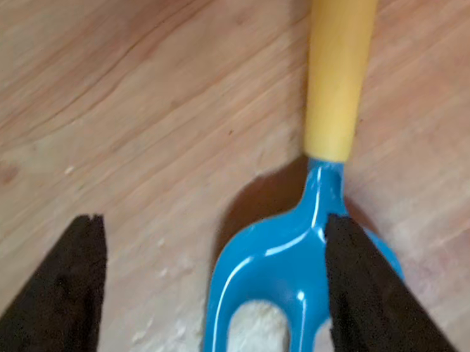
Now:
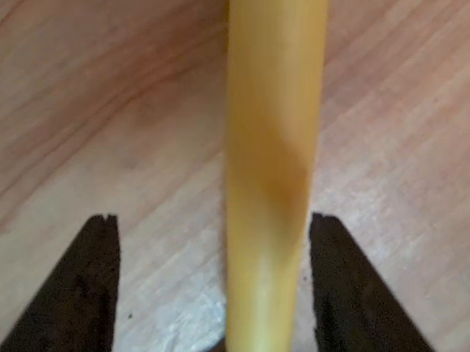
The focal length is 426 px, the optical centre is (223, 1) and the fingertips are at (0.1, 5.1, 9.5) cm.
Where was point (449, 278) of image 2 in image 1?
out of view
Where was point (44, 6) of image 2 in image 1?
out of view
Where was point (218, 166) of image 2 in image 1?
[302, 29]
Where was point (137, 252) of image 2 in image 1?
[240, 85]
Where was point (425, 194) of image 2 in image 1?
[454, 68]
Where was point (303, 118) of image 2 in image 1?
out of view
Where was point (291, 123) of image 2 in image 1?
out of view
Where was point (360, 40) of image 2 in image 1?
out of view
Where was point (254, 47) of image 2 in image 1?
out of view
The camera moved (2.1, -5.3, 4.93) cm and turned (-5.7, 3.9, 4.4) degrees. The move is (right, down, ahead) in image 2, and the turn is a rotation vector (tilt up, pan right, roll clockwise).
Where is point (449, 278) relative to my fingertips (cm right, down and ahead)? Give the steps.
Same point in image 1: out of view, so can't triangulate
Depth by eye ~ 12.8 cm
Right of the camera ~ 6.8 cm
Down from the camera ~ 7.8 cm
Offset = (right, down, depth) - fingertips = (6.8, 7.8, 12.8) - (0.1, 5.1, 9.5) = (6.7, 2.7, 3.3) cm
If I closed now, would that point be between the fingertips? no
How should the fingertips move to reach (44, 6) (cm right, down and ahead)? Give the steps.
Same point in image 1: out of view, so can't triangulate
Depth by eye ~ 11.8 cm
Right of the camera = (x - centre x) * depth / focal length = (44 - 223) * 11.8 / 426 = -5.0 cm
Down from the camera = (y - centre y) * depth / focal length = (6 - 1) * 11.8 / 426 = 0.1 cm
Offset = (right, down, depth) - fingertips = (-5.0, 0.1, 11.8) - (0.1, 5.1, 9.5) = (-5.1, -5.0, 2.3) cm
If I closed now, would that point be between the fingertips? no
